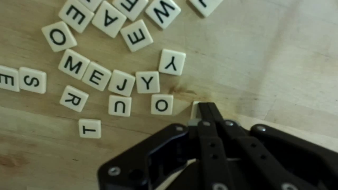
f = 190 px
Could you estimate how far pixel (287, 112) is from the camera? Answer in metres. Answer in JSON. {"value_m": 0.180}
Estimate how far from the lens pixel (131, 27) is. Answer in metres. Answer in JSON. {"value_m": 0.141}
Find the real distance, not the image one, between pixel (278, 106) and pixel (255, 68). Answer in metres. Answer in JSON. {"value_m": 0.046}
Tell me the distance from the camera to pixel (278, 106). Answer in metres. Answer in JSON. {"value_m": 0.178}
